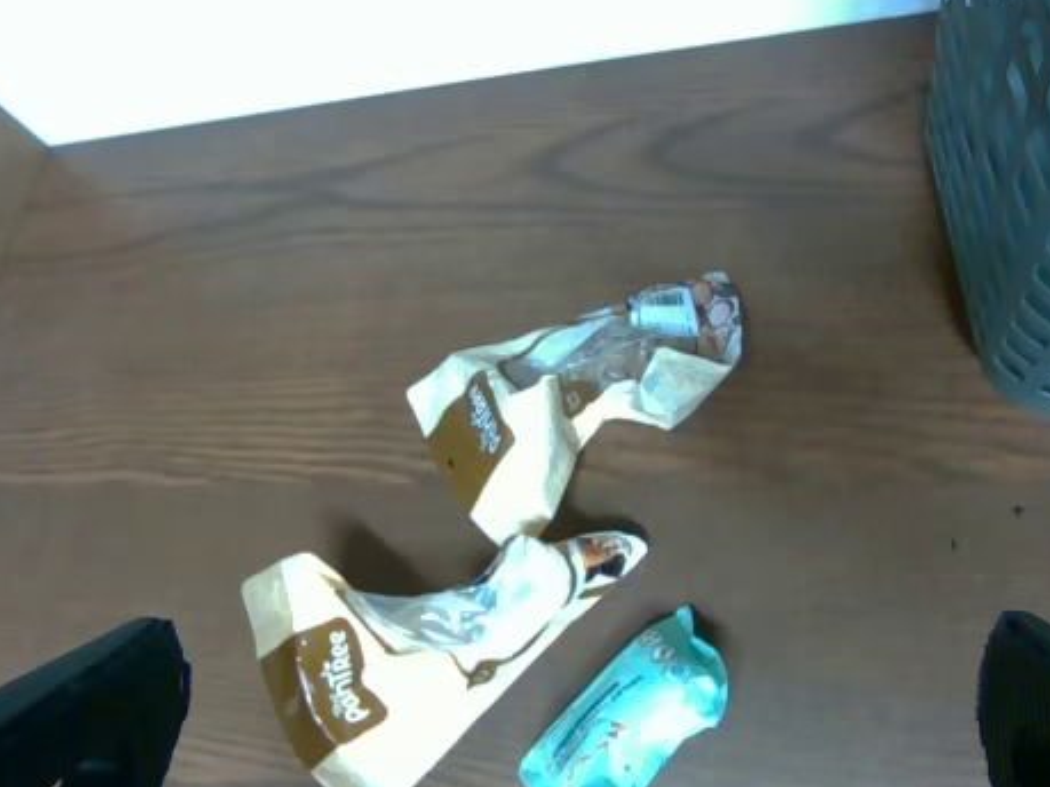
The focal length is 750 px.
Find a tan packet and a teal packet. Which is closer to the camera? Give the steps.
Tan packet: pixel (518, 399), depth ≈ 42.7 cm
Teal packet: pixel (655, 698), depth ≈ 35.6 cm
Comparison: 35.6 < 42.7
Closer: teal packet
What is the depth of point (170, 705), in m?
0.094
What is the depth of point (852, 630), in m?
0.391
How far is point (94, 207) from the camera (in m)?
0.682
